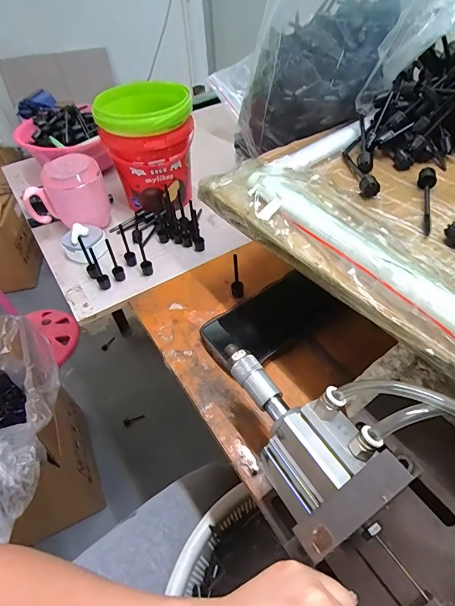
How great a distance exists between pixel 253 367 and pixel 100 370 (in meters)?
1.083

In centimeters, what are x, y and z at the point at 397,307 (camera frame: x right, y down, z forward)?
(11.3, 0.3, 23.6)

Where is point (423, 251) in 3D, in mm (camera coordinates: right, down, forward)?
(152, -40, 277)

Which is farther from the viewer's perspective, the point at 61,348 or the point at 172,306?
the point at 61,348

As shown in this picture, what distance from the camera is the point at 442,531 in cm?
23.0

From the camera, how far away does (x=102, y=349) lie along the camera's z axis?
1297mm

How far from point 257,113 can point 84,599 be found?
0.501m

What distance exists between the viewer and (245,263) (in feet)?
1.532

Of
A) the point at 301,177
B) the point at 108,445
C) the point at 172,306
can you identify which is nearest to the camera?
the point at 301,177

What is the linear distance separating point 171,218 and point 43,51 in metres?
1.266

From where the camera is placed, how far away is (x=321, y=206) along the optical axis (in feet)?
1.004

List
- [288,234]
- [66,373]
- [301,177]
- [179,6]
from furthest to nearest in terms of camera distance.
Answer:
[179,6] → [66,373] → [301,177] → [288,234]

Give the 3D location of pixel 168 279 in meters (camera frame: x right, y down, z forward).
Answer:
(-0.078, -0.031, 0.473)

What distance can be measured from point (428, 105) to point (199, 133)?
502mm

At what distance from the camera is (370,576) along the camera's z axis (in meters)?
0.231

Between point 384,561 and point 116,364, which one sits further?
point 116,364

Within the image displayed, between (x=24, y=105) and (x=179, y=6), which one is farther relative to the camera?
(x=179, y=6)

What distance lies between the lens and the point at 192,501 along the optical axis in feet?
1.608

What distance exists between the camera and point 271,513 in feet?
0.873

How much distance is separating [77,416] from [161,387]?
10.77 inches

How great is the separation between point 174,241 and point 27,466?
44.0cm

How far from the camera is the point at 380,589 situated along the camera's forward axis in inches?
8.92

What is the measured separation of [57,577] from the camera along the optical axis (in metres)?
0.226
